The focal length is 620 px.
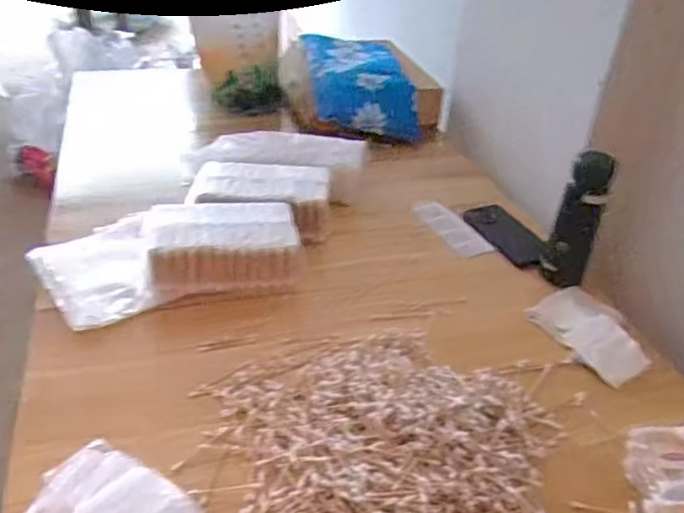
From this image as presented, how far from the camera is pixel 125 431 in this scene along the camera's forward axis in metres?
0.639

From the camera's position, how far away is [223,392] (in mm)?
676

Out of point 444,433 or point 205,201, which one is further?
point 205,201

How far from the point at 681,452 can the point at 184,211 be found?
2.115 feet

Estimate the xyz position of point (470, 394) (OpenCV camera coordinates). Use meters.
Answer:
(0.135, 0.144, 0.653)

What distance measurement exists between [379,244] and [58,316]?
0.427 meters

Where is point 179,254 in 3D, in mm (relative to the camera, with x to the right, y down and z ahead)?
(-202, -3, 774)

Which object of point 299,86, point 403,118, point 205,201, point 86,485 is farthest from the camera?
point 299,86

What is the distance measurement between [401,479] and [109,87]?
1.187m

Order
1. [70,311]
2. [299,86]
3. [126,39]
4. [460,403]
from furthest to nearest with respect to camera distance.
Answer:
[126,39] → [299,86] → [70,311] → [460,403]

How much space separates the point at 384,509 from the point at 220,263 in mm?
368

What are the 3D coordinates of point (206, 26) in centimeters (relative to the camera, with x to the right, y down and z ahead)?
(-26.0, -44.1, 119.7)

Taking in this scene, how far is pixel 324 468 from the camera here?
0.586m

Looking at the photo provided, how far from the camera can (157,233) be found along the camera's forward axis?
0.797 metres

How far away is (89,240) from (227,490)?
1.480 feet

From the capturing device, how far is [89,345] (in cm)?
72.0

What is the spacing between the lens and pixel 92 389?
67.1 centimetres

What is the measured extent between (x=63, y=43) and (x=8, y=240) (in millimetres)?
691

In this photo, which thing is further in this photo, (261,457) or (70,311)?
(70,311)

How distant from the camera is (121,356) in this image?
710 millimetres

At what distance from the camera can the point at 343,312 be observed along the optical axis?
78.2 centimetres

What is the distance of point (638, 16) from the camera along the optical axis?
0.744 m

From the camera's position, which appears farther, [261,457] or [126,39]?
[126,39]
